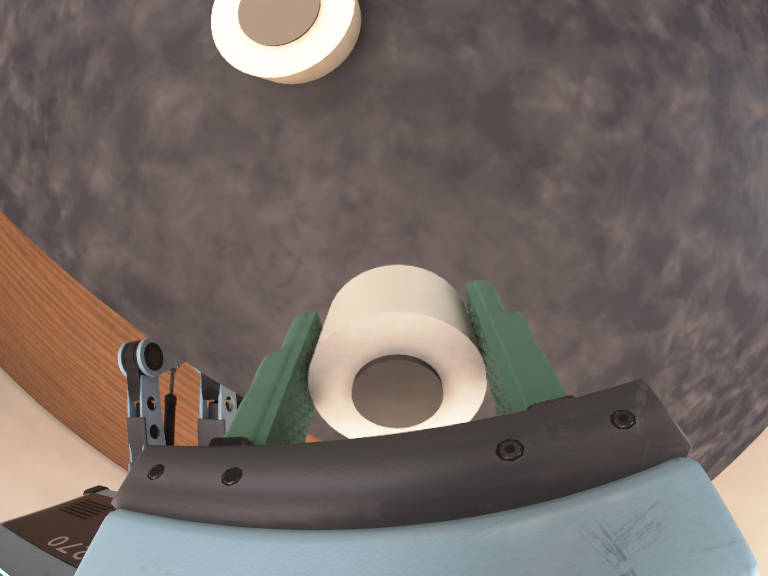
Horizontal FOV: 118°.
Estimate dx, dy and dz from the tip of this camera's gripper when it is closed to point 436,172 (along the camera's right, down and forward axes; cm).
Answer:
(3.5, -9.9, 11.6)

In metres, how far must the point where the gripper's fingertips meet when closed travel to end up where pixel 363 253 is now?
0.152

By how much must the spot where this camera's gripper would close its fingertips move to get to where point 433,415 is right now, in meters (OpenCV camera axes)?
(0.013, 0.032, -0.028)

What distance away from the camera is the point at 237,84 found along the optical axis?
241mm

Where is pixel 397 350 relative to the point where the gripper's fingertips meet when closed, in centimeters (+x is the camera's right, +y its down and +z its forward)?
(0.0, 0.7, -3.9)

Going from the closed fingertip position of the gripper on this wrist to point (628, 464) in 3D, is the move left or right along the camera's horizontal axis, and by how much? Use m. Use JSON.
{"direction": "right", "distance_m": 0.033}

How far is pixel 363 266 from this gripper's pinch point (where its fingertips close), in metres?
0.154

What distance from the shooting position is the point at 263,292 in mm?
315

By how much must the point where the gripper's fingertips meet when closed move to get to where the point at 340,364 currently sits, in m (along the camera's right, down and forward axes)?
(-0.018, 0.012, -0.036)

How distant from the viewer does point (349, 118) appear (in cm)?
25.3

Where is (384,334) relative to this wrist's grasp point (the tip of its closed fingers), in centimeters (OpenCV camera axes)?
(-0.4, 0.2, -4.1)

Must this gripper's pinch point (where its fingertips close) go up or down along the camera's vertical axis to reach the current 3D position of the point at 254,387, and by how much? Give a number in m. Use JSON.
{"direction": "down", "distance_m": 0.019}

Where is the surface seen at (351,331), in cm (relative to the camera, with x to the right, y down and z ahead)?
(-1.0, 1.3, 11.1)

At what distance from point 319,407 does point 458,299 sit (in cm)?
6.5

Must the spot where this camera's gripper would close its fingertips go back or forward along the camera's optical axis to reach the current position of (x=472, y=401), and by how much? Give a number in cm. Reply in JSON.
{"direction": "back", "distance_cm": 3.1}

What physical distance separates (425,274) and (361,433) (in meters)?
0.064

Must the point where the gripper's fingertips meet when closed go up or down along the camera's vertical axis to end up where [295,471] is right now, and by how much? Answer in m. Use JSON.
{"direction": "down", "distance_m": 0.020}

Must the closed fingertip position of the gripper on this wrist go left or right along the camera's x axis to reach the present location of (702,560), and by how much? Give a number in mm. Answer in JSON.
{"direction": "right", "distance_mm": 35}

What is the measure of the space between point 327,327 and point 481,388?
0.056 m

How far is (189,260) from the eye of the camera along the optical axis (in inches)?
11.96
